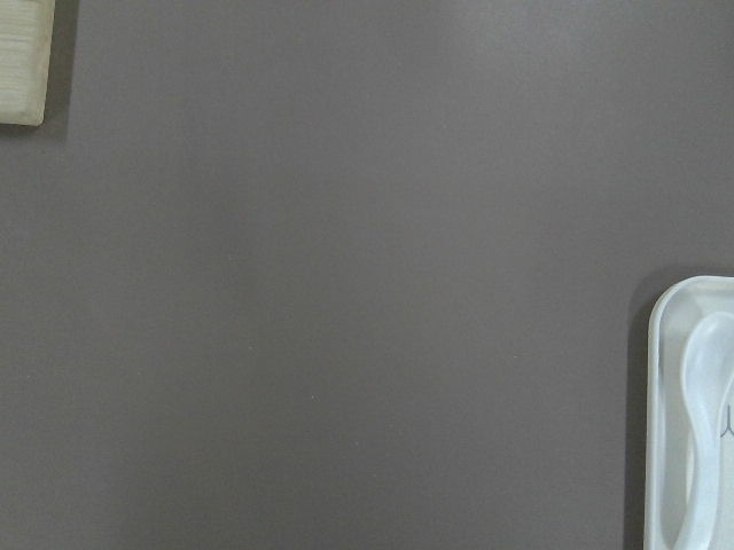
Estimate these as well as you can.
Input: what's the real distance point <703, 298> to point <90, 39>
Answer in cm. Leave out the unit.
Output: 39.4
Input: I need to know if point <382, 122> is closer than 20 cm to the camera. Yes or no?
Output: No.
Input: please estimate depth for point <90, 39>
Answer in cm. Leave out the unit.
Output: 30.0
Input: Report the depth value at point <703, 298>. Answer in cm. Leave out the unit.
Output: 32.7
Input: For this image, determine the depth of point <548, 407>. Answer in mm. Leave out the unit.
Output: 317
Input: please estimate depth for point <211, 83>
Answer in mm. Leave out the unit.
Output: 306
